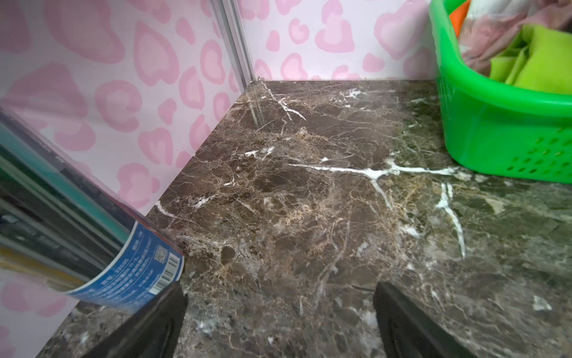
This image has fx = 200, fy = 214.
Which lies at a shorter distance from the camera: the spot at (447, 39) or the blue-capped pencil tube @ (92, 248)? the blue-capped pencil tube @ (92, 248)
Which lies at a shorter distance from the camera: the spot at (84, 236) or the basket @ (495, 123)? the spot at (84, 236)
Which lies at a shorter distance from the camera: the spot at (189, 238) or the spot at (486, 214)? the spot at (486, 214)
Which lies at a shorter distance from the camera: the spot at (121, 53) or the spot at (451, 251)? the spot at (451, 251)
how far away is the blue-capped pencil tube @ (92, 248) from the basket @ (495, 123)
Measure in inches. 12.3 inches
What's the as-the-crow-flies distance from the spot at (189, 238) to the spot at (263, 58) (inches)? 14.7 inches
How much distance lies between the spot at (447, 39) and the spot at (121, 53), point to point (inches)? 14.4 inches
